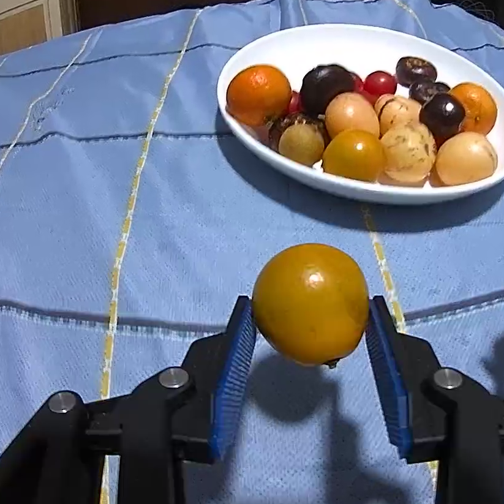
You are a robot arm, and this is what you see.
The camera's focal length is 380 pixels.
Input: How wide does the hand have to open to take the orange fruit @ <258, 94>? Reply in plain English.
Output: To fit around the orange fruit @ <258, 94>, the fingers should spread 4.5 cm.
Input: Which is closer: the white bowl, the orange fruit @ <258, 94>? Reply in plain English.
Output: From the camera's viewpoint, the closer of the white bowl and the orange fruit @ <258, 94> is the orange fruit.
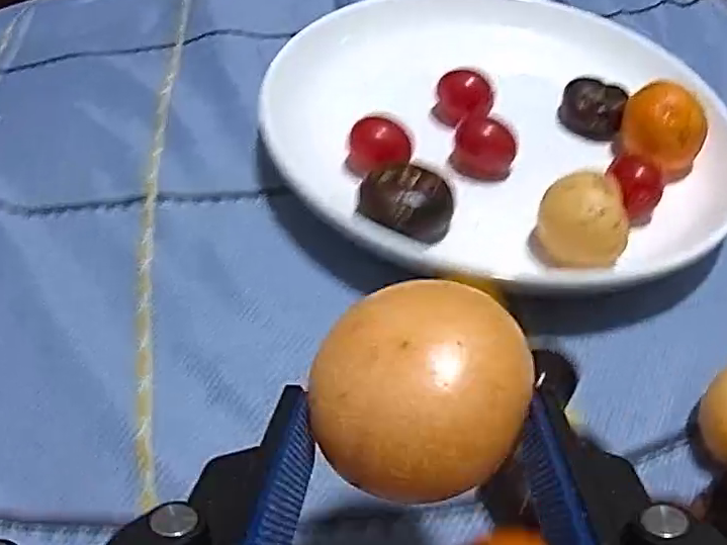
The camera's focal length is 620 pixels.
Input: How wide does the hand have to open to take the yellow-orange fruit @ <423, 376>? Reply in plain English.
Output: To fit around the yellow-orange fruit @ <423, 376>, the fingers should spread 3.9 cm.
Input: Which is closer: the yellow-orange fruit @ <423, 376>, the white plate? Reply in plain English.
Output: From the camera's viewpoint, the closer of the yellow-orange fruit @ <423, 376> and the white plate is the yellow-orange fruit.
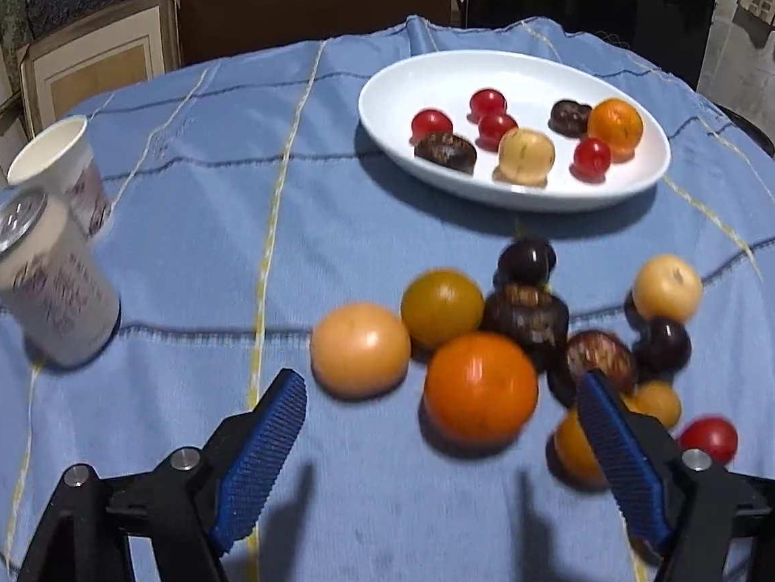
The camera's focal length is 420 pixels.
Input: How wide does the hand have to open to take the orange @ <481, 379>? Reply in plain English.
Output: To fit around the orange @ <481, 379>, the fingers should spread 4.5 cm.
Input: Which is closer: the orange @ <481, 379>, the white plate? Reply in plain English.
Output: From the camera's viewpoint, the closer of the orange @ <481, 379> and the white plate is the orange.
